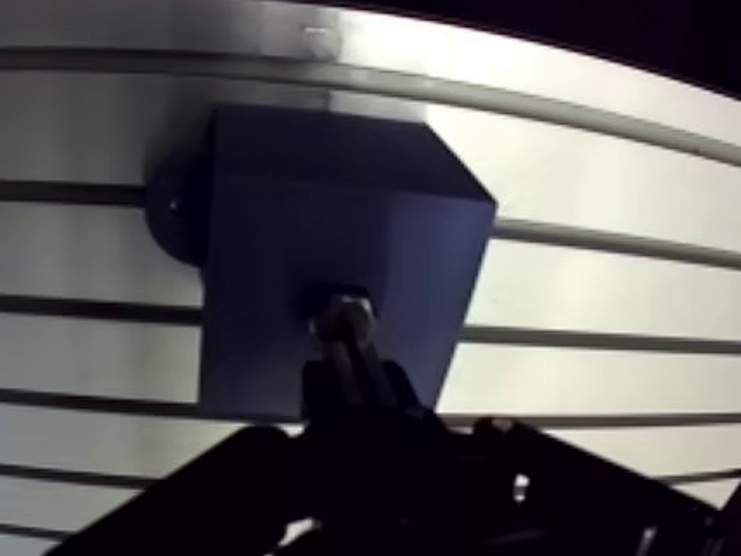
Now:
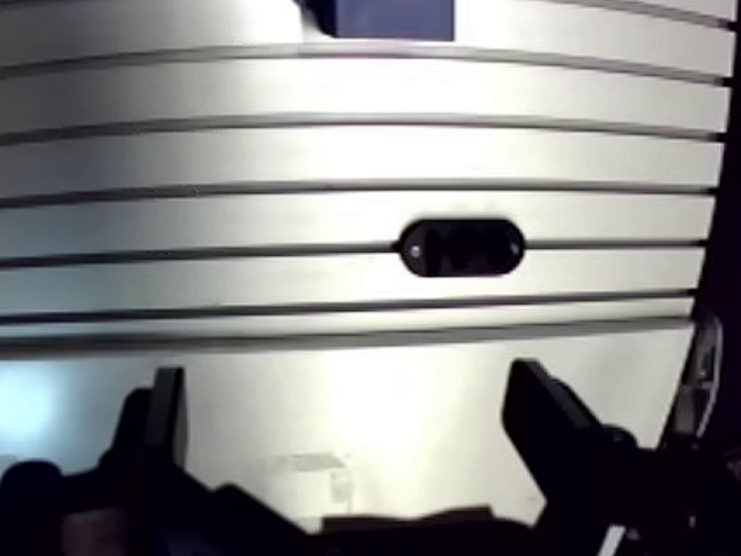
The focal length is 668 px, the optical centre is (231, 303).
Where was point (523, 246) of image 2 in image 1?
hidden
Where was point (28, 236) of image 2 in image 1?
out of view
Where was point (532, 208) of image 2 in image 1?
hidden
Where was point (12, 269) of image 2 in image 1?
out of view
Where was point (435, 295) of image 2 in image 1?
out of view
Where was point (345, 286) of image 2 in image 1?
out of view
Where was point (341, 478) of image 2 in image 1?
out of view
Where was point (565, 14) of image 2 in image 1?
[634, 275]
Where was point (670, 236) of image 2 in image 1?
hidden
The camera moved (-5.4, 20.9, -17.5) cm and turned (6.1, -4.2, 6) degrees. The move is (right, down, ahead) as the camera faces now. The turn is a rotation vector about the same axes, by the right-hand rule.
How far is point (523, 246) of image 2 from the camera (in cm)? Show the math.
Match in image 1: hidden, so can't triangulate
Depth ≈ 48.7 cm
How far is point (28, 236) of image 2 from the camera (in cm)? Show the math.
Match in image 1: out of view, so can't triangulate
Depth ≈ 49.8 cm
